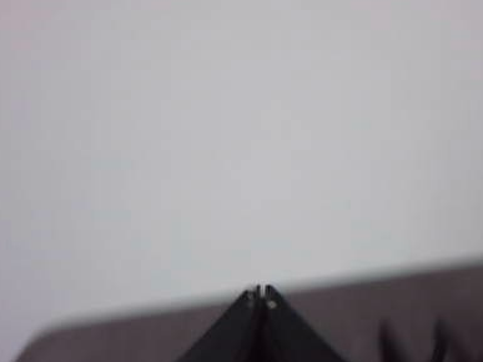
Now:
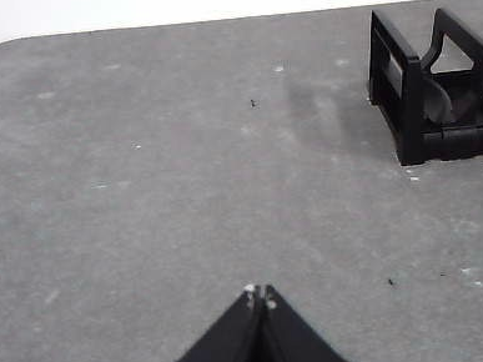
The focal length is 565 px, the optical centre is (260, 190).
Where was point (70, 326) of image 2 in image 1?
out of view
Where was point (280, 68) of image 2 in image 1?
out of view
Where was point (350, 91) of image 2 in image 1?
out of view
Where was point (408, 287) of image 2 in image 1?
out of view
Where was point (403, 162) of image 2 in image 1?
out of view
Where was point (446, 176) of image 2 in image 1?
out of view
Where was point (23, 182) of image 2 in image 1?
out of view
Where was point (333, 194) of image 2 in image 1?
out of view
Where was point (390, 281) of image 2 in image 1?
out of view
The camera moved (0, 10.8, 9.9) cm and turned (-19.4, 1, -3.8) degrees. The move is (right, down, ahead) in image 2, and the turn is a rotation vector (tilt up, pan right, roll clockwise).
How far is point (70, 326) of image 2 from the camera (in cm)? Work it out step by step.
In image 1: out of view, so can't triangulate
Depth ≈ 29.8 cm
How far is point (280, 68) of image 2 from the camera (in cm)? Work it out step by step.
In image 1: out of view, so can't triangulate
Depth ≈ 58.5 cm
